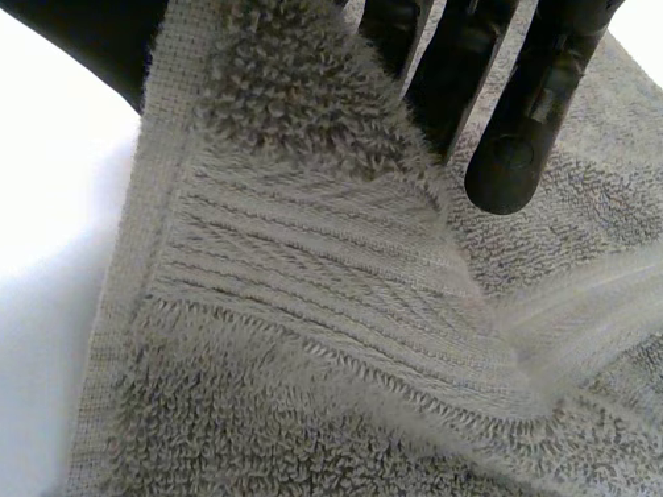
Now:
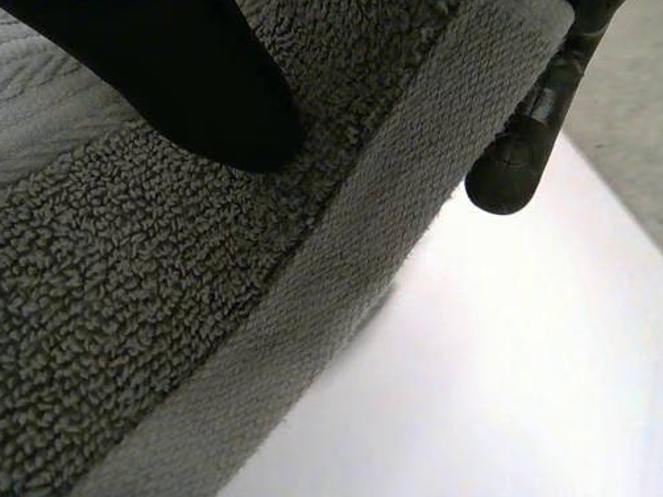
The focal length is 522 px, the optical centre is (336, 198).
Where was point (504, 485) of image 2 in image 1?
out of view
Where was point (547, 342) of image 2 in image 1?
out of view
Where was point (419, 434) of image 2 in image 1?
out of view
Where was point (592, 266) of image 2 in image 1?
out of view
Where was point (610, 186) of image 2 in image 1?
out of view
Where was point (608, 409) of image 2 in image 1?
out of view
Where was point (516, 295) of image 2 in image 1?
out of view
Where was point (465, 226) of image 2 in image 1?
out of view
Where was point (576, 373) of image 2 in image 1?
out of view
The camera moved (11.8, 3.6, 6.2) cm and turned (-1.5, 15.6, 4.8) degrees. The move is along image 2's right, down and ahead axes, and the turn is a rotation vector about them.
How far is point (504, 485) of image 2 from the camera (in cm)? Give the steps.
In image 1: out of view, so can't triangulate
Estimated depth ≈ 20.1 cm
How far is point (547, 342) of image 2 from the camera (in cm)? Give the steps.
In image 1: out of view, so can't triangulate
Estimated depth ≈ 28.3 cm
